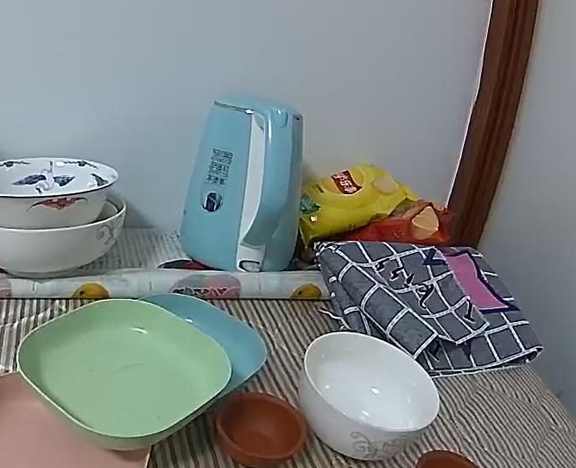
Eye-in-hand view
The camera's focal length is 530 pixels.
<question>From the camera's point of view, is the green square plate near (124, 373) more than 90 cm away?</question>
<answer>no</answer>
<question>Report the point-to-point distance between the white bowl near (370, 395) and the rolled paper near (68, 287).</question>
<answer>It's about 31.8 cm.</answer>
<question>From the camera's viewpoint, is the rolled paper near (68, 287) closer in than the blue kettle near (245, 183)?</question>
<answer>yes</answer>
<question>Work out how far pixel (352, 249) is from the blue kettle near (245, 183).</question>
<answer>Straight line: 14.7 cm.</answer>
